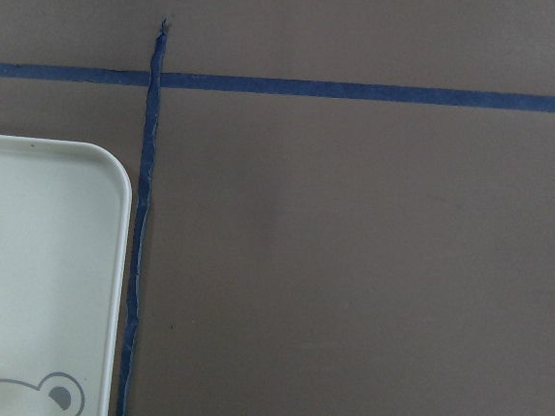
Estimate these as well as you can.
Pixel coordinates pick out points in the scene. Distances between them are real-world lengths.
Straight-line distance, the spot at pixel (508, 325) to the spot at pixel (126, 87): 28.9 centimetres.
The direct distance between the spot at pixel (13, 337) and the spot at pixel (350, 170) works out to 25.6 centimetres.
Relative to the camera, the spot at pixel (508, 325) sits at a depth of 27.7 centimetres.
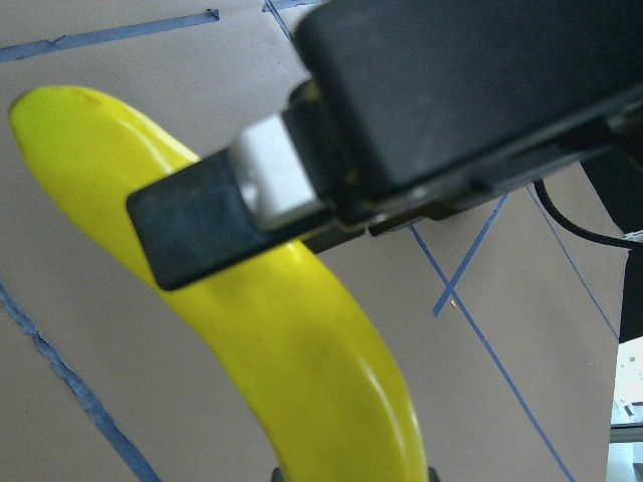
Straight-line distance, the spot at pixel (173, 219) to the spot at pixel (35, 378): 23.4 centimetres.
The direct distance between the spot at pixel (119, 129) and the spot at pixel (251, 341) works out to 6.5 centimetres.
Relative to the camera, the spot at pixel (119, 129) sits at a depth of 12.2 centimetres.
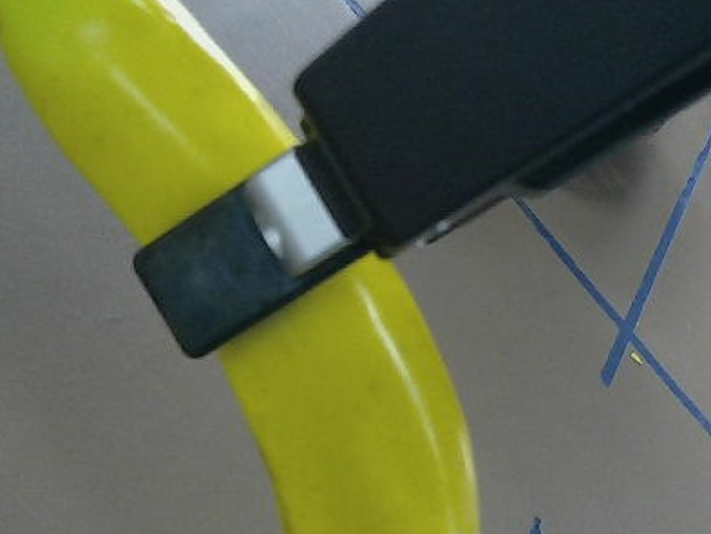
Straight-line distance, the spot at pixel (592, 107) to the spot at pixel (321, 221): 4.1 centimetres.
The direct distance between the spot at pixel (94, 417) and the spot at pixel (94, 80) works out to 22.1 centimetres.
Relative to the camera, the spot at pixel (321, 221) sits at a depth of 12.1 centimetres.
